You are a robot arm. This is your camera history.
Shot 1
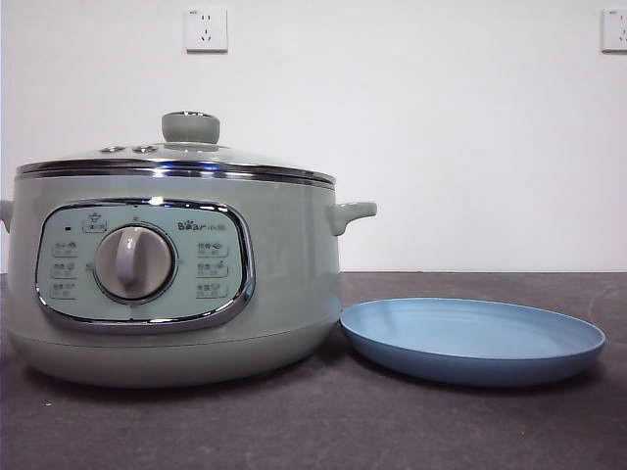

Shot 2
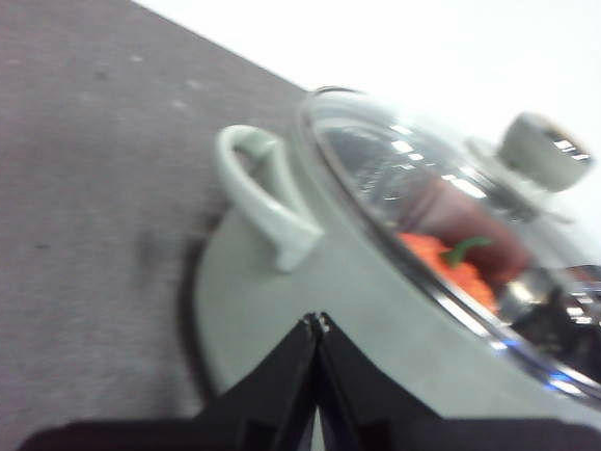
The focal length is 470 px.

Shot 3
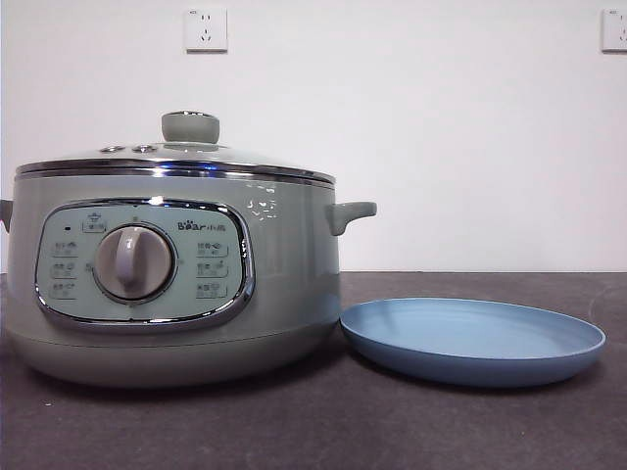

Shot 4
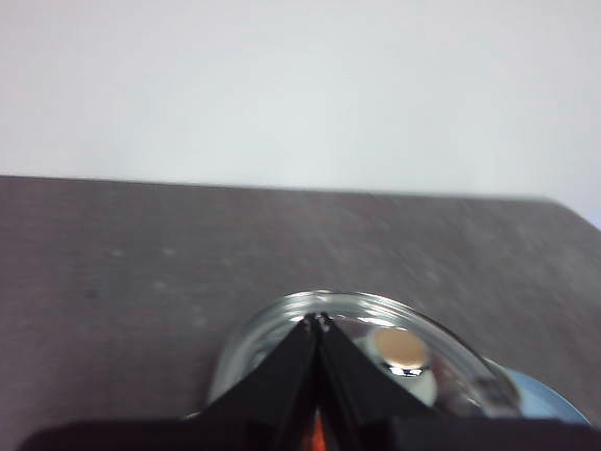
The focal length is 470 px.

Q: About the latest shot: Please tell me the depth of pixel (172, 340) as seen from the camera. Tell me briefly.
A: Maybe 522 millimeters.
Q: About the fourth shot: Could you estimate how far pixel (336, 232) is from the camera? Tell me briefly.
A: Looks like 778 millimeters.
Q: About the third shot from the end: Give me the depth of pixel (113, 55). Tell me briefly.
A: Roughly 501 millimeters from the viewpoint.
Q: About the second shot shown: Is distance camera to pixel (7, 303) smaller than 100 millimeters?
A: no
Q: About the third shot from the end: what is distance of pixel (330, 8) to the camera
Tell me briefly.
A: 705 millimeters.
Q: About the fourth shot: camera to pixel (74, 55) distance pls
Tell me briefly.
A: Roughly 653 millimeters from the viewpoint.
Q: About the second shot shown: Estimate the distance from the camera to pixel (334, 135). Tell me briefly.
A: Approximately 286 millimeters.
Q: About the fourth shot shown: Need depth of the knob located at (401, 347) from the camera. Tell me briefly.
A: Approximately 311 millimeters.
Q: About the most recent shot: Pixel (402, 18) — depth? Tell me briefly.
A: 751 millimeters, roughly.
